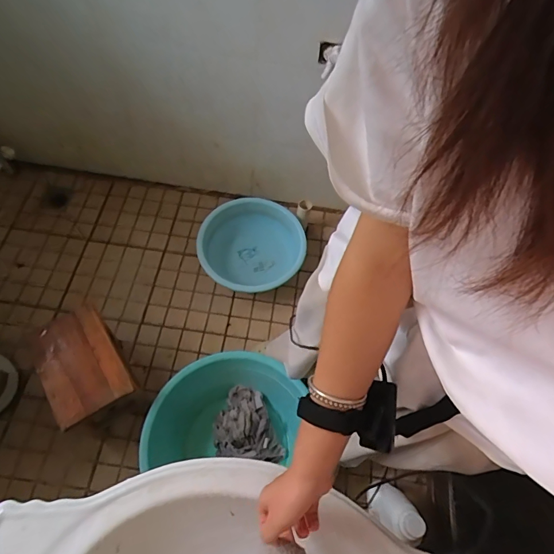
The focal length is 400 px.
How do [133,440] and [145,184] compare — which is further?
[145,184]

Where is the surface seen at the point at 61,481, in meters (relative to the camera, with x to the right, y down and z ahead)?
(-0.691, 0.656, 1.291)

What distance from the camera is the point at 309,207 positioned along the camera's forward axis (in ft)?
4.96

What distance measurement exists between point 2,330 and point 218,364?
0.80m

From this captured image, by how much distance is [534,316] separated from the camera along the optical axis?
0.696ft

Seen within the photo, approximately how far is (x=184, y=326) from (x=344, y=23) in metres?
1.12

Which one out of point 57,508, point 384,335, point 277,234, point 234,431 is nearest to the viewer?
point 384,335

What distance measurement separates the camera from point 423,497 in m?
1.10

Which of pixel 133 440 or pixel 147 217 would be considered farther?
pixel 147 217

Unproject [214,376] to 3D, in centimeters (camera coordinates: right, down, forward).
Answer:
(-18.8, 29.8, 120.6)

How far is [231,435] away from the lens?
1170 millimetres

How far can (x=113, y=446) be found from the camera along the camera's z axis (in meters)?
1.34

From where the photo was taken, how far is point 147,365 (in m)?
1.35

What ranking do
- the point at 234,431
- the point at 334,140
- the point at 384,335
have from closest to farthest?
the point at 334,140
the point at 384,335
the point at 234,431

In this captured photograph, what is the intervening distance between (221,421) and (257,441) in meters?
0.13

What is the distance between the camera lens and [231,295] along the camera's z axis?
1.48 m

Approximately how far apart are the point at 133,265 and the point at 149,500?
3.746 ft

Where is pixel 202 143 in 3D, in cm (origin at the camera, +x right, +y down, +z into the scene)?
(-25.8, -46.0, 138.7)

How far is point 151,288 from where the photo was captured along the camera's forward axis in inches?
60.09

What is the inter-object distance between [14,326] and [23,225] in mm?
510

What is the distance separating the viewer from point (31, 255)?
1533 millimetres

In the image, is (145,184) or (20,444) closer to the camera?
(20,444)

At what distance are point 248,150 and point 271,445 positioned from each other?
3.293ft
